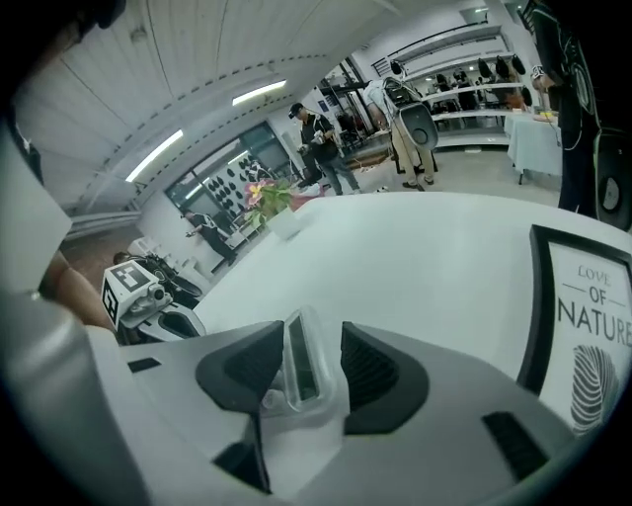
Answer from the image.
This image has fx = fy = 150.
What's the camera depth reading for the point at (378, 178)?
2.39 m.

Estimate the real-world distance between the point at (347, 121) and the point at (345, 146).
1.14 m.

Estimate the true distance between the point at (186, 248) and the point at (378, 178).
4.79 m.

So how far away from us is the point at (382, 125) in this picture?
1.47 m.

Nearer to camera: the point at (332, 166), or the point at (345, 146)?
The point at (332, 166).

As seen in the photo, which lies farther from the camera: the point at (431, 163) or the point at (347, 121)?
The point at (347, 121).

